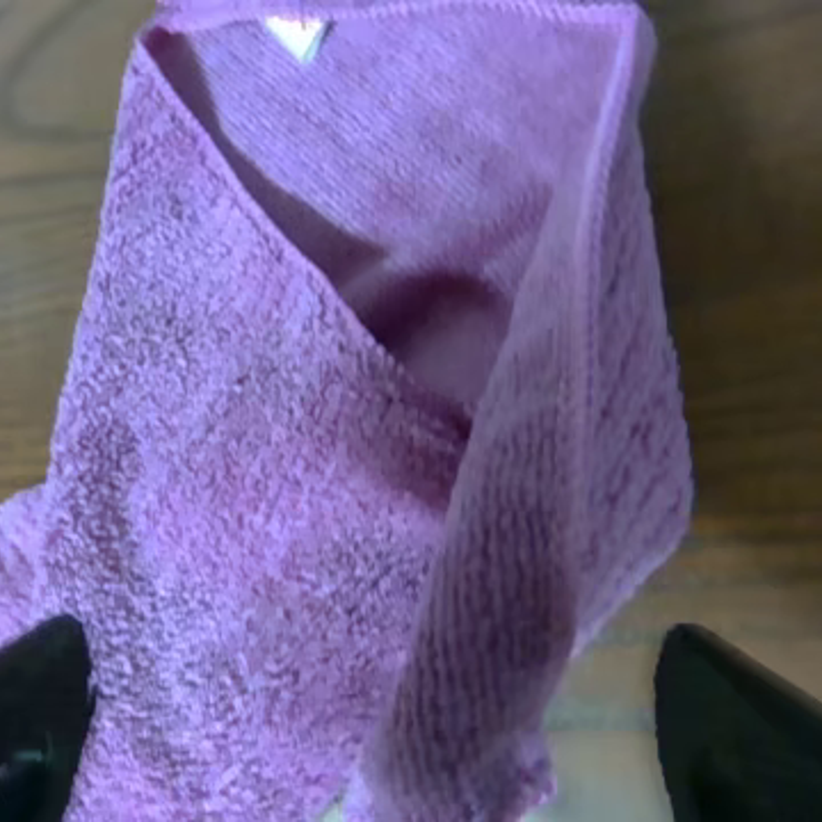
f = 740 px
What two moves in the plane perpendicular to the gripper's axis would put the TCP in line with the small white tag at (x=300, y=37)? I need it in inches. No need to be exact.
1 in to the left, then 3 in up.

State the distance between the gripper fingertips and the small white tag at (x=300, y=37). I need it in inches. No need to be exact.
approx 7 in

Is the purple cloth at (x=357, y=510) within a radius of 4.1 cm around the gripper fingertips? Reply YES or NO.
NO.

